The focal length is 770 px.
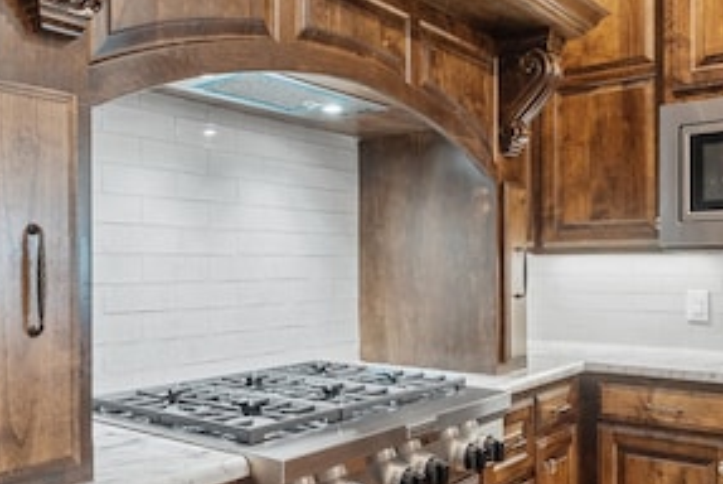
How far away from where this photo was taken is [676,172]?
9.50 feet

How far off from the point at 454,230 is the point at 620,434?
944mm

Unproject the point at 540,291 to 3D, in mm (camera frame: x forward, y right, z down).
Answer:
(3620, 821, 231)

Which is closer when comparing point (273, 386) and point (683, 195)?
point (273, 386)

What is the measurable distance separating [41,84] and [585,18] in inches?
78.5

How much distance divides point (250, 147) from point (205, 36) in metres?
0.89

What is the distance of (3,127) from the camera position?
124 cm

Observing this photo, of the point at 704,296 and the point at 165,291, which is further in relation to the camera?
the point at 704,296

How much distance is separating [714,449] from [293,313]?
58.2 inches

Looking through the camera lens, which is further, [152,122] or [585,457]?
[585,457]

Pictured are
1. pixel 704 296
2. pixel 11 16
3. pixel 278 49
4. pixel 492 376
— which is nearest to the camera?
pixel 11 16

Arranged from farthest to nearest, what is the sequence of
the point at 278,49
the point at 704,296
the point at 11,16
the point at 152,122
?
the point at 704,296
the point at 152,122
the point at 278,49
the point at 11,16

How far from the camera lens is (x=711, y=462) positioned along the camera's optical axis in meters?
2.62

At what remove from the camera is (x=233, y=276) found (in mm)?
2434

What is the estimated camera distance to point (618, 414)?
9.17ft

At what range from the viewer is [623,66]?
10.1 feet

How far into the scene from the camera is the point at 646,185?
119 inches

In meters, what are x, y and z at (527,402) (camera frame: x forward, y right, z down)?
(2.53, 0.54, 0.52)

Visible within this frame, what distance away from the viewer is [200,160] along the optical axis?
7.55ft

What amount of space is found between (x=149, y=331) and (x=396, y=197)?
112cm

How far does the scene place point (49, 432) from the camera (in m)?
1.29

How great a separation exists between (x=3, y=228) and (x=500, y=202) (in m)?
1.82

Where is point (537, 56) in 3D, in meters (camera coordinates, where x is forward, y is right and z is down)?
(2.68, 0.59, -0.62)
